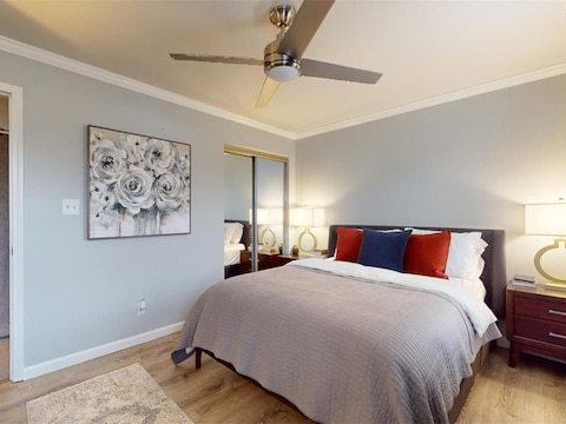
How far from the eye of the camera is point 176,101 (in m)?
2.93

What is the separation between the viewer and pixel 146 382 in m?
2.06

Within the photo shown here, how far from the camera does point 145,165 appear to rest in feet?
8.67

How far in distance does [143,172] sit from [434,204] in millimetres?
2873

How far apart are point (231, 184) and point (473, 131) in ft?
8.34

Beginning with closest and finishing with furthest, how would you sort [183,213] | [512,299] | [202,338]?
[202,338] < [512,299] < [183,213]

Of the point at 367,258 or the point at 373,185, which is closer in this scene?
the point at 367,258

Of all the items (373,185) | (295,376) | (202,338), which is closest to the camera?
(295,376)

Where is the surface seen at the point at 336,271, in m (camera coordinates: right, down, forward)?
(0.43, 0.49, 2.52)

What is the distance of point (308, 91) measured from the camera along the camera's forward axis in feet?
9.65

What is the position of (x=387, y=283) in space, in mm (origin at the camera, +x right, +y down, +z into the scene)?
(729, 509, 2208)

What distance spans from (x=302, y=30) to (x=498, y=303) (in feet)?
8.88

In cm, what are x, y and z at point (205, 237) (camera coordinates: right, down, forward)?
(-86, 28, 324)

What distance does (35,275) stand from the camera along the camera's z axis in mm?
2073

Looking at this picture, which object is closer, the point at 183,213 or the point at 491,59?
the point at 491,59

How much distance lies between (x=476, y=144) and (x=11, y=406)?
13.6ft

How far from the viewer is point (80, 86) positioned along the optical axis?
7.59 feet

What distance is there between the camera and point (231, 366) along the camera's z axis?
6.28ft

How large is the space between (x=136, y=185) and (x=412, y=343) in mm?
2375

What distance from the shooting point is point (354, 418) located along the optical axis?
4.26ft

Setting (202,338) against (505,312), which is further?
(505,312)

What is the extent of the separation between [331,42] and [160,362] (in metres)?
2.73

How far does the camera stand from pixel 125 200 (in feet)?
8.29
